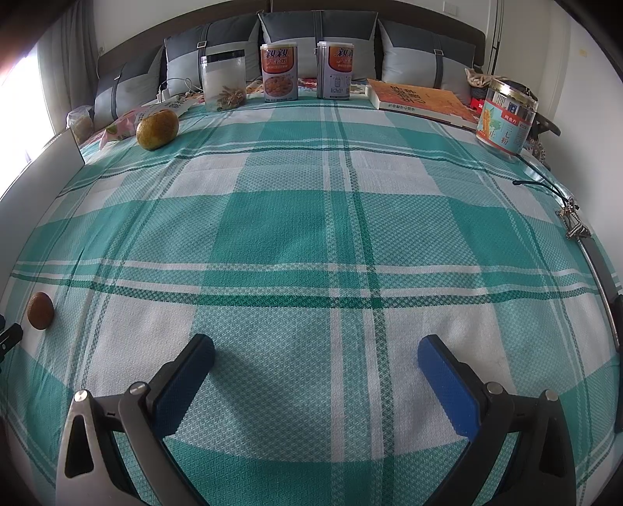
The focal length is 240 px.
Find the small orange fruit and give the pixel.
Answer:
(40,310)

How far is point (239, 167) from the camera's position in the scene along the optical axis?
20.4 centimetres

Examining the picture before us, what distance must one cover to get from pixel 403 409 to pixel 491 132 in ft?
1.32

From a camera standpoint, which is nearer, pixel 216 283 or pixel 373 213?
pixel 216 283

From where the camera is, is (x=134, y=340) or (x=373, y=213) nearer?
(x=134, y=340)

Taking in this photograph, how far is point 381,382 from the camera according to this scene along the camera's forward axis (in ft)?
0.32

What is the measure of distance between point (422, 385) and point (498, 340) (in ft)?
0.19

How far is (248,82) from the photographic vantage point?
2.823 feet

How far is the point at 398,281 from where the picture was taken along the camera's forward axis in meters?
0.13

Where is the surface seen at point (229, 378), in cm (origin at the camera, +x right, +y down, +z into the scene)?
(-4.0, 5.2, 9.9)

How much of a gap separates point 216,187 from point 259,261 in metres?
0.10

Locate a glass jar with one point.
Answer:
(506, 119)

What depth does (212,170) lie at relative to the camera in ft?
0.67

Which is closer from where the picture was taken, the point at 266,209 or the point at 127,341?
the point at 127,341

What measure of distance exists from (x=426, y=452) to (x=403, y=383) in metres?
0.04

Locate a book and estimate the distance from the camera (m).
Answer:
(421,99), 0.335 m

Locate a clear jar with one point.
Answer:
(223, 79)

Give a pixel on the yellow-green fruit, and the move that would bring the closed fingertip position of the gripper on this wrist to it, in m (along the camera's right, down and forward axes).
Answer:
[157,129], offset (-0.218, -0.227, 0.105)

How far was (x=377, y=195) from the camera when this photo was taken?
0.589ft

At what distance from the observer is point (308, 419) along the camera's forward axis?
0.289 ft

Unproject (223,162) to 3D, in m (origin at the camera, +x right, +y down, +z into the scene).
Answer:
(-0.092, -0.107, 0.213)

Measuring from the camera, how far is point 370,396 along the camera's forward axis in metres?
0.09
